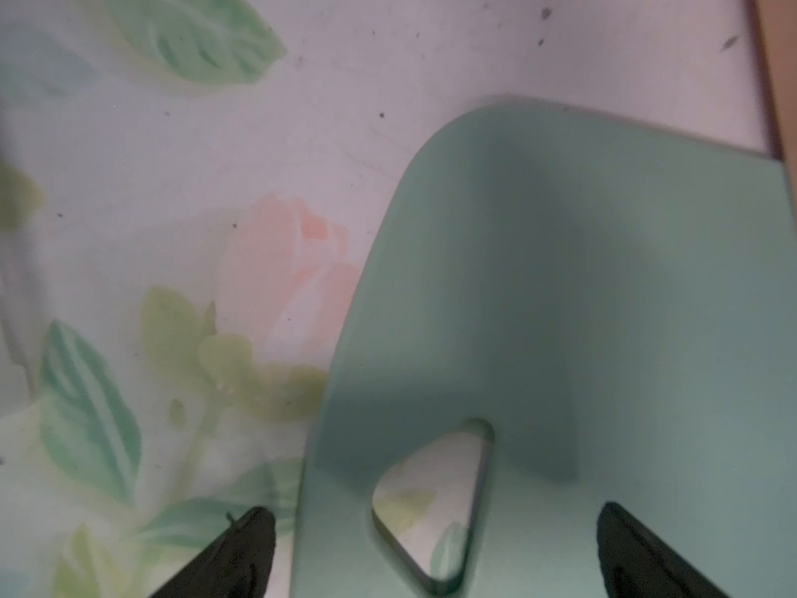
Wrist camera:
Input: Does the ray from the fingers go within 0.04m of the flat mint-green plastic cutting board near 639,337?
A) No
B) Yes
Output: A
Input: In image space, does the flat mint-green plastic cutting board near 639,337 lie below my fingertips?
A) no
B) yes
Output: A
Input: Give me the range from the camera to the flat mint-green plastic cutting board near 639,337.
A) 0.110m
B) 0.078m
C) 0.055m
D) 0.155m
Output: A
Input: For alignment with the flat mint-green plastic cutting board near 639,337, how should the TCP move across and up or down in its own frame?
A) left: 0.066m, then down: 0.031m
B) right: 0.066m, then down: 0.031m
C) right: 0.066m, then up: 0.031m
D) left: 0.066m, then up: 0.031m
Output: C
